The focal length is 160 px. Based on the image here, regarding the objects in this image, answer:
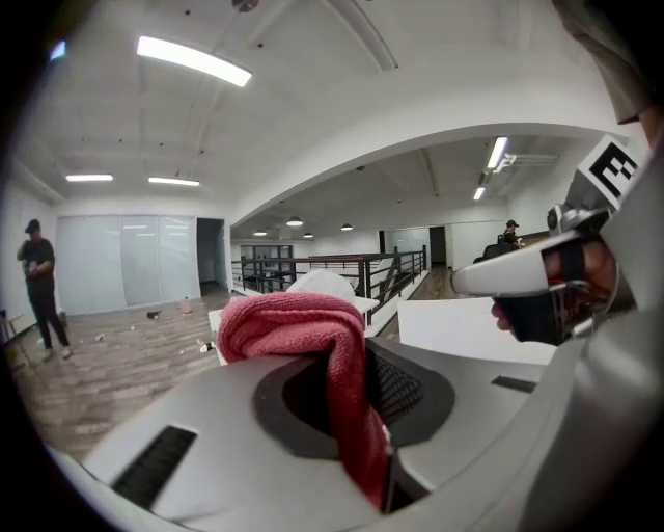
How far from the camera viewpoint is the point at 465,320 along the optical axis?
0.509 m

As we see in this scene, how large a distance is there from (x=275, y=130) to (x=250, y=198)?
1.610 metres

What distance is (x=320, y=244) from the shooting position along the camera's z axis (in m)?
6.181

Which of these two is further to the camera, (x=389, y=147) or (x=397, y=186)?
(x=397, y=186)

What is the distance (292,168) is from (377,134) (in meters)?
1.479

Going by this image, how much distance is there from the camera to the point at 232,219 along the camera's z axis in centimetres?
387.4

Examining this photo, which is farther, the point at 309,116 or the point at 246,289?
the point at 246,289

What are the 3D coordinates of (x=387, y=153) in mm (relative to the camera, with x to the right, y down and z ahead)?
(450, -1151, 1486)

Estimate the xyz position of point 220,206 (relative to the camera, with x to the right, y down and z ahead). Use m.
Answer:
(-3.587, -1.498, 3.622)

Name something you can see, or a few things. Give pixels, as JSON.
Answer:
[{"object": "fan", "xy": [324, 284]}, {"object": "cloth", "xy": [296, 325]}]

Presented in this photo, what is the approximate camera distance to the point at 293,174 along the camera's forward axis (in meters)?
2.242

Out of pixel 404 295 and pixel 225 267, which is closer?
pixel 404 295

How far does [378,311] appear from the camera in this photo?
230.0 centimetres

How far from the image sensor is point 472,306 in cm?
62.4

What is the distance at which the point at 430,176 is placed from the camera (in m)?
3.945

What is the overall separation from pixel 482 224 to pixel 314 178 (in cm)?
527.8

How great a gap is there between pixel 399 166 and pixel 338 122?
2.609 m

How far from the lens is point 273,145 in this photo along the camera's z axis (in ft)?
8.208
